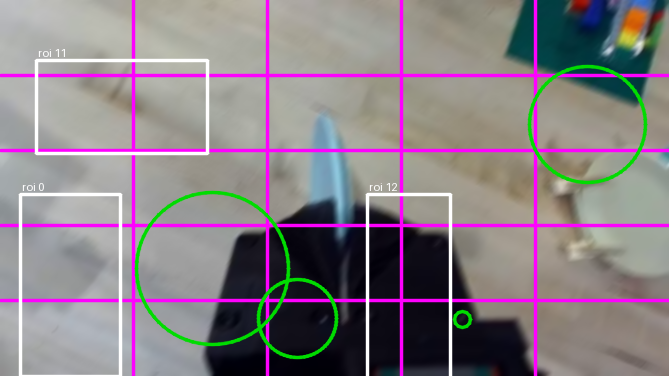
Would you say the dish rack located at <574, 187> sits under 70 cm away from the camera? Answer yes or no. Yes.
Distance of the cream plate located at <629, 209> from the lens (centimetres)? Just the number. 34.4
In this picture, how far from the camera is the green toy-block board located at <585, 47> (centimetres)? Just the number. 43.6
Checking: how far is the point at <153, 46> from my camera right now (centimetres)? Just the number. 41.9
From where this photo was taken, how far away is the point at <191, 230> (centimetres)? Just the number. 39.2
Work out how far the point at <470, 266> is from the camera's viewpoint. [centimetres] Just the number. 39.9
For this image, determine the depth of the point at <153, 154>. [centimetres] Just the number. 40.2
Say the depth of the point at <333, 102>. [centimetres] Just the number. 41.8
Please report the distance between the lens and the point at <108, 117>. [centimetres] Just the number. 40.5
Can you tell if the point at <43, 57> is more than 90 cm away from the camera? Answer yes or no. No.
